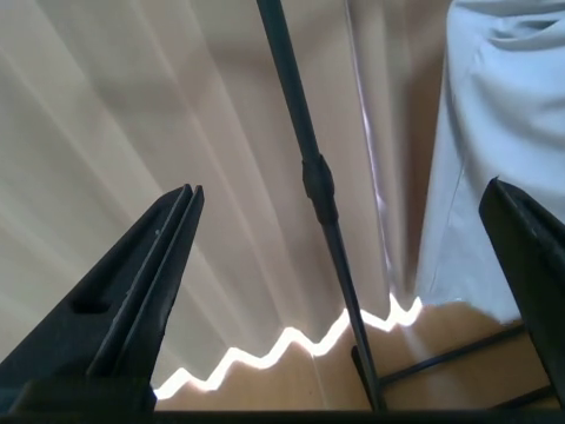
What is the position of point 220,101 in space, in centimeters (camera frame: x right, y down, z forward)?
(-8.2, -14.9, 52.2)

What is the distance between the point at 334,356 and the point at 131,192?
2.383 ft

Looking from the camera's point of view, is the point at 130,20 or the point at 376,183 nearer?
the point at 130,20

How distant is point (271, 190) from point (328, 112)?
0.157 meters

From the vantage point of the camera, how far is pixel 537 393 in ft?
2.748

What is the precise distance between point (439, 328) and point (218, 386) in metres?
0.637

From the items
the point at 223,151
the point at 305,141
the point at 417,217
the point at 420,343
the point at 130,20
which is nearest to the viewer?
the point at 305,141

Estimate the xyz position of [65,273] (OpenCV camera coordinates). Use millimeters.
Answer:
(-377, 108, 692)

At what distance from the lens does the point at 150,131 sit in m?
0.538

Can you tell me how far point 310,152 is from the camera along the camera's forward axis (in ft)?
0.991

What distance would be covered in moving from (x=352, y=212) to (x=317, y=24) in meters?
0.351

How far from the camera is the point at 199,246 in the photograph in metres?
0.697

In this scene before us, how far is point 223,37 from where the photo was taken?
18.67 inches

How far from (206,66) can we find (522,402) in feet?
3.200

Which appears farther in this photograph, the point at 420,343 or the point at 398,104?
the point at 420,343

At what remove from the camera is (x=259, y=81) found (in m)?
0.522

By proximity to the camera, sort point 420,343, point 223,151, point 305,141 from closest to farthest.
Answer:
point 305,141 → point 223,151 → point 420,343

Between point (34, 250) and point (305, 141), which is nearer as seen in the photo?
point (305, 141)

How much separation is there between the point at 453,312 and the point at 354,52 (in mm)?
808

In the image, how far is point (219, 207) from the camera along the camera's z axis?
0.647 meters

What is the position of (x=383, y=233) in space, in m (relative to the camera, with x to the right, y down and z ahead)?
(0.211, 0.045, 0.782)

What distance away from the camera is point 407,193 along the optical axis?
0.719 metres

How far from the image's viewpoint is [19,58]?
458 mm
